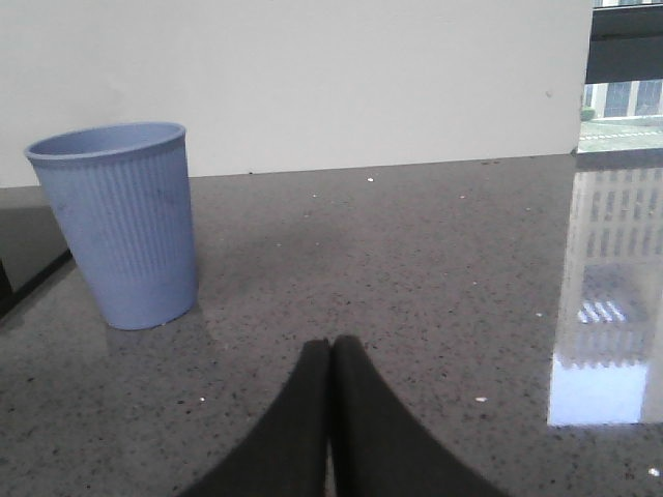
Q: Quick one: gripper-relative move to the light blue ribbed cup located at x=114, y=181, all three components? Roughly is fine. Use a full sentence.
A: Relative to the jaws and in their own frame, the light blue ribbed cup located at x=114, y=181 is 0.11 m to the left, 0.01 m up and 0.15 m forward.
